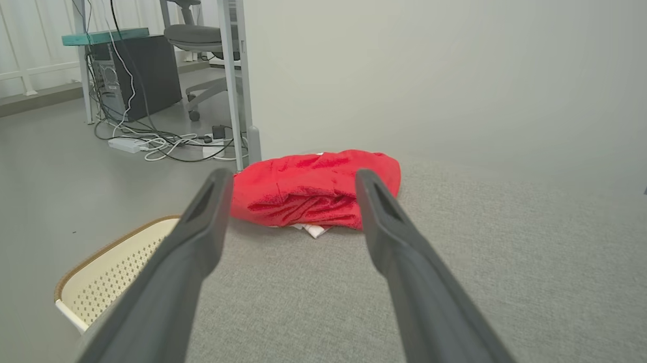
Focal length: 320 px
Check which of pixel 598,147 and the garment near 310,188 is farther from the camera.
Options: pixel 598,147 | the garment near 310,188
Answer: pixel 598,147
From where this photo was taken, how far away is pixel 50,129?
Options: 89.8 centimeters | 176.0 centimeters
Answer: 176.0 centimeters
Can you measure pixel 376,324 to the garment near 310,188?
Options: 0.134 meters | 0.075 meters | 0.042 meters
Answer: 0.134 meters
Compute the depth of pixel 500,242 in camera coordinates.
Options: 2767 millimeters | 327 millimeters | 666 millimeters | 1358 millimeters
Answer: 327 millimeters
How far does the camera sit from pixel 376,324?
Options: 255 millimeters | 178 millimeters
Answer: 255 millimeters
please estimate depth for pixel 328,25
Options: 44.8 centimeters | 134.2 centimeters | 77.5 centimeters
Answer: 77.5 centimeters
